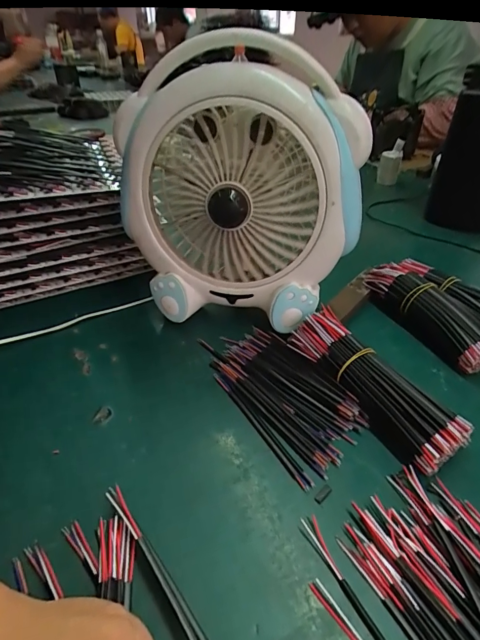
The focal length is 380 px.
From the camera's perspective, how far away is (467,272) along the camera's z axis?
0.596 meters

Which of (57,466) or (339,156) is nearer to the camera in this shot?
(57,466)

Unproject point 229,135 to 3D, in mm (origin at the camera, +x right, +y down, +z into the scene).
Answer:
(-9, -171, 356)

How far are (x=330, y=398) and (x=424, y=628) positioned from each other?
17.2cm

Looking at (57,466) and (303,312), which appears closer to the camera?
(57,466)

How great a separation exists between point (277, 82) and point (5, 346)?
1.256 feet

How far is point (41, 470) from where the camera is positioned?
0.309 m

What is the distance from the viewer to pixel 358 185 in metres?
0.365

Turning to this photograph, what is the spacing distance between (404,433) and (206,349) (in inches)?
8.39

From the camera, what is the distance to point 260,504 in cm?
29.2

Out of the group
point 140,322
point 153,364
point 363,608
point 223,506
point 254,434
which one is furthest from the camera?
point 140,322

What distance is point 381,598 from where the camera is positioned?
0.797 feet

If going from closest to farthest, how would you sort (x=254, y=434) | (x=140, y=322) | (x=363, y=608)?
(x=363, y=608), (x=254, y=434), (x=140, y=322)

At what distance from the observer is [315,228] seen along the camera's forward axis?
377mm

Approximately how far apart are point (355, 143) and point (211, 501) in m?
0.328

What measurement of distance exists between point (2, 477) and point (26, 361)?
0.467ft

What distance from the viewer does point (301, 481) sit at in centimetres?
30.5

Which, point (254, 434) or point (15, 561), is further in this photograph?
point (254, 434)

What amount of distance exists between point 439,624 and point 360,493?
0.085 m

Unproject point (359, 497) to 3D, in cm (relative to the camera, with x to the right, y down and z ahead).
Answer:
(9.1, 13.5, 29.2)

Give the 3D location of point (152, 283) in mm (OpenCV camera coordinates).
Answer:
(-104, -43, 455)

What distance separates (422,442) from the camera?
30.5 centimetres

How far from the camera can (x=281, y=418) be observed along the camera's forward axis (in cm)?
35.2
